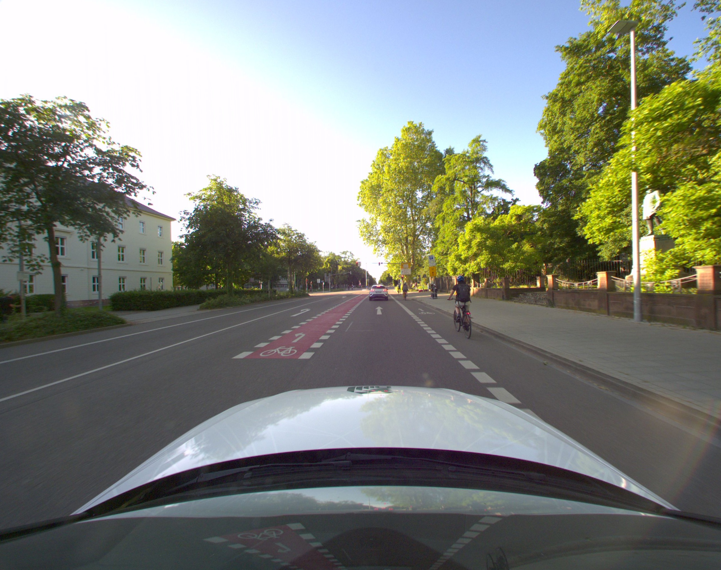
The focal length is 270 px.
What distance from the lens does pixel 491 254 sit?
1970cm

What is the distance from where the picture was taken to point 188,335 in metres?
8.95

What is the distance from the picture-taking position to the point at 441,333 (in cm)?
825

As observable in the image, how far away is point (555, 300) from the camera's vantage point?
40.5 ft

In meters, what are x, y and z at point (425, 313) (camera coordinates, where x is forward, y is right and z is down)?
(13.50, 2.99, 1.47)

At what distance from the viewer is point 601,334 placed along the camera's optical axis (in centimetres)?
653

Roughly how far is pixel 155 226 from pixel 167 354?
45567 millimetres

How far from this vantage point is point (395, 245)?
55580mm

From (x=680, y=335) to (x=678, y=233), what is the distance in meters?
6.69

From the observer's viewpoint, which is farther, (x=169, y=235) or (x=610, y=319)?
(x=169, y=235)

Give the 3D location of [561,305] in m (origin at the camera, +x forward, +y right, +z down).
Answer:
(11.90, 8.65, 0.97)

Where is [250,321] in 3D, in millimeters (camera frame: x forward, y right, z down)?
(12008, -5111, 1671)

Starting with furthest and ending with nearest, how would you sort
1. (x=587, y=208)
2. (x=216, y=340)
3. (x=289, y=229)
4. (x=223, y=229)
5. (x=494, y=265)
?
(x=289, y=229)
(x=494, y=265)
(x=223, y=229)
(x=587, y=208)
(x=216, y=340)

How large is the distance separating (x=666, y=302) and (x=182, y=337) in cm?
1428

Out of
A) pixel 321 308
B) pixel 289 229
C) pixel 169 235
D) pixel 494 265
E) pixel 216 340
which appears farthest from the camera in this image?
pixel 169 235

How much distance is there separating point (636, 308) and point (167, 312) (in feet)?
89.1

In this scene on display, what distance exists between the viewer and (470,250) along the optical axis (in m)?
20.5

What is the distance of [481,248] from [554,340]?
17.1 m

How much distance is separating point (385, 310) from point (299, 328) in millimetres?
6526

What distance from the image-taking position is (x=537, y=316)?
985 centimetres

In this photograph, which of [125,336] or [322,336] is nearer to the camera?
[322,336]

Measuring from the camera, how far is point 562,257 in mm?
32848

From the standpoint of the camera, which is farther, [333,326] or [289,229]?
[289,229]
